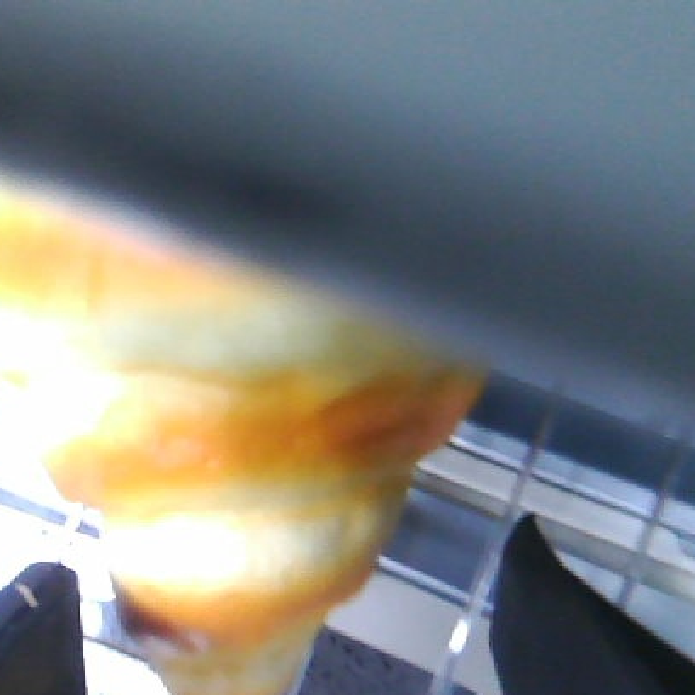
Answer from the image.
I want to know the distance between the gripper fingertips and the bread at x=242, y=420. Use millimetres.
31 millimetres
